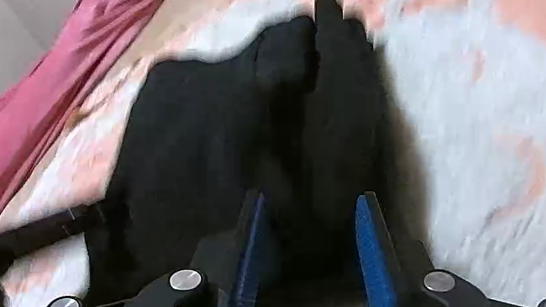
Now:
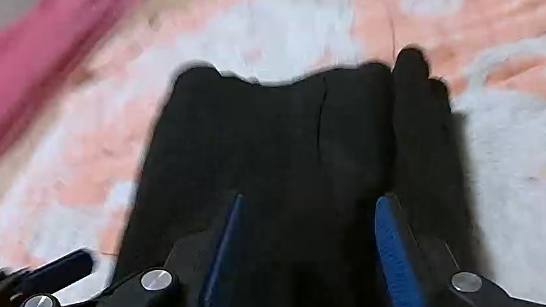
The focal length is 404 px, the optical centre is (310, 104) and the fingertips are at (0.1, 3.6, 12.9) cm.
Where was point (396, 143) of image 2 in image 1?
[319, 65]
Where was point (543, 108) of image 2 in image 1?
[447, 15]
